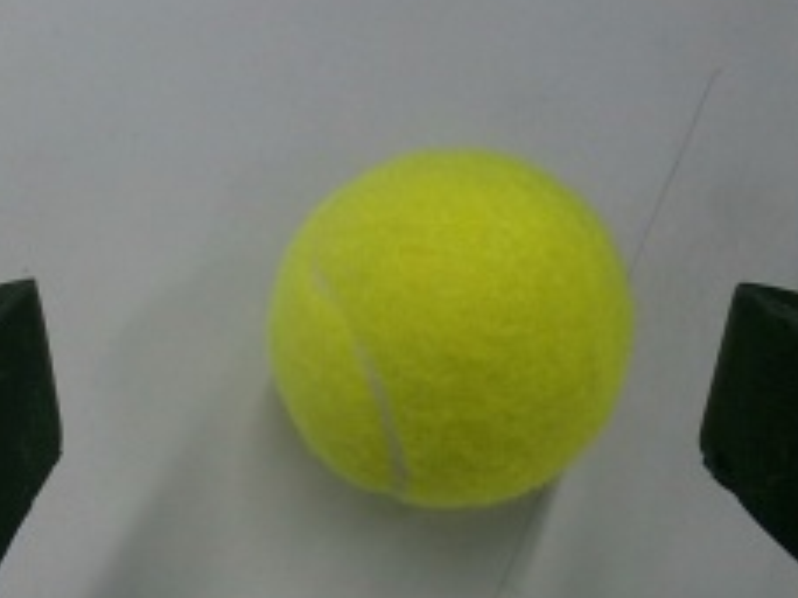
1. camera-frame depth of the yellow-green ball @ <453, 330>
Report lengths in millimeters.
It's 114 millimeters away.
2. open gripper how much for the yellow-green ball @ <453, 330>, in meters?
About 0.062 meters across.
